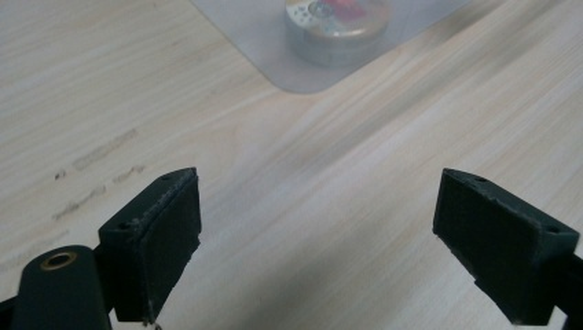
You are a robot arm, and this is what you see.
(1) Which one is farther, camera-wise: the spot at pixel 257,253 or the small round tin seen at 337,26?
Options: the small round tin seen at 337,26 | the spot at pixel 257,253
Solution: the small round tin seen at 337,26
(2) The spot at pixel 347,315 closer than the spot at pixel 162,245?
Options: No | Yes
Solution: No
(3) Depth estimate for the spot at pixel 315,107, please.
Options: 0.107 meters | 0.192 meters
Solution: 0.192 meters
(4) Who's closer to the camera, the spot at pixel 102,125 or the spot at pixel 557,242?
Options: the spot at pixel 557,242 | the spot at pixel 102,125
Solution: the spot at pixel 557,242
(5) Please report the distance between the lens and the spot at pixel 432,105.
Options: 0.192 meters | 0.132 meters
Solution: 0.192 meters
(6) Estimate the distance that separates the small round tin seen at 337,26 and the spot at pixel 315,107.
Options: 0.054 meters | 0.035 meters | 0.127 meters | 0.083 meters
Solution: 0.054 meters
